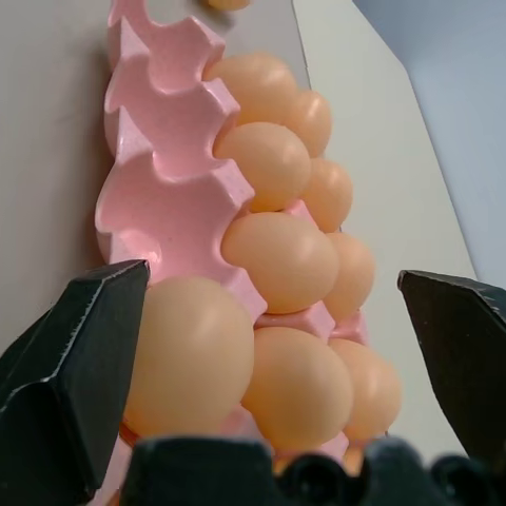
[request] Determine whether the egg @ (288, 257) is narrower than 5 cm.
[reply] yes
[request] Work out how far the egg @ (288, 257) is from the camera's viewpoint. (Unit: cm) Round it.
[reply] 14
